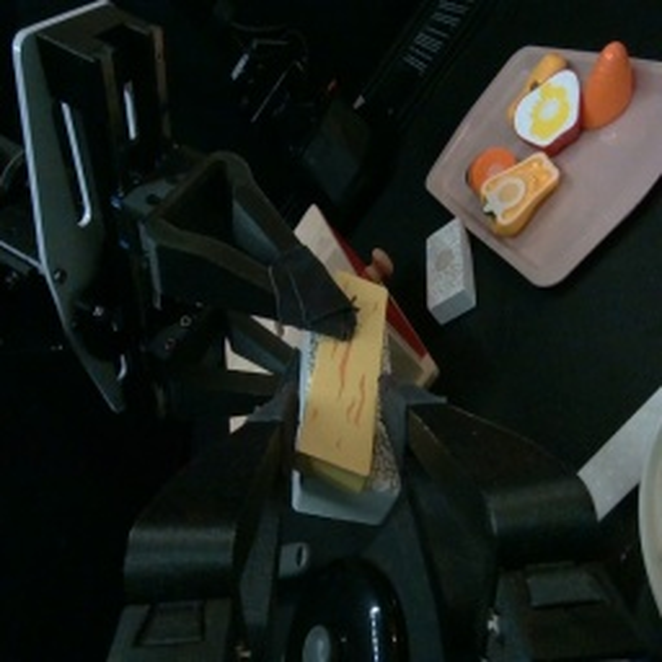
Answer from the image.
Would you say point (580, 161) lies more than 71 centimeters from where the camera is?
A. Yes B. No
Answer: B
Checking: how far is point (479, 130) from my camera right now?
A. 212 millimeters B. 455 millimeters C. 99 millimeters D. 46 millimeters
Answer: B
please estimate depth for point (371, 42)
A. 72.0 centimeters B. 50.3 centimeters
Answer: A
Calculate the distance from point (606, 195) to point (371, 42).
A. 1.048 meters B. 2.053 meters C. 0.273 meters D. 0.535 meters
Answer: D
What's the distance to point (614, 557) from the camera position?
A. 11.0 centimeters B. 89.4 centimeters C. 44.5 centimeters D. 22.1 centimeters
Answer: D
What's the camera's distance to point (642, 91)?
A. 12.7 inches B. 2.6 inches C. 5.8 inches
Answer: A
